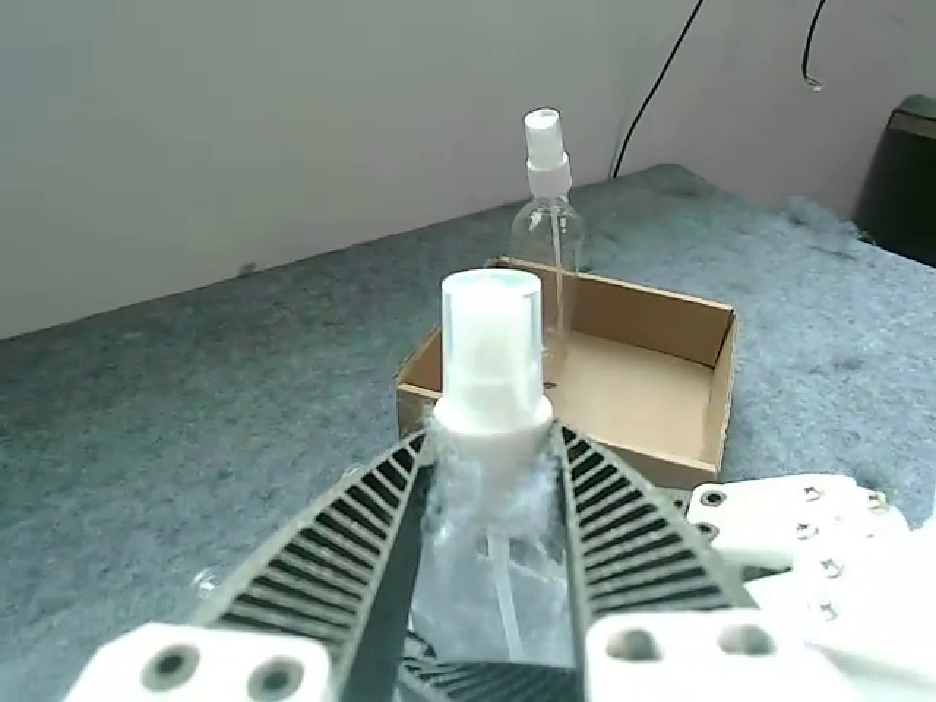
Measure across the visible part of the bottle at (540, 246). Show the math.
Physical size ≈ 4.2 cm
Edges: (509, 242), (580, 251)
Size in the image = √((580 − 509)² + (251 − 242)²) = 72 px
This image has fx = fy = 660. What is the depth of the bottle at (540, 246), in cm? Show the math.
Depth = focal length × physical size / size in the image = 660 × 4.2 / 72 = 38.5 cm
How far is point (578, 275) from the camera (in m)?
0.42
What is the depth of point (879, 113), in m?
0.99
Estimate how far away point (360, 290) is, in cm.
48.1
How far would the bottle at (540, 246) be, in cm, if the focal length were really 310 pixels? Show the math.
Depth = focal length × physical size / size in the image = 310 × 4.2 / 72 = 18.1 cm
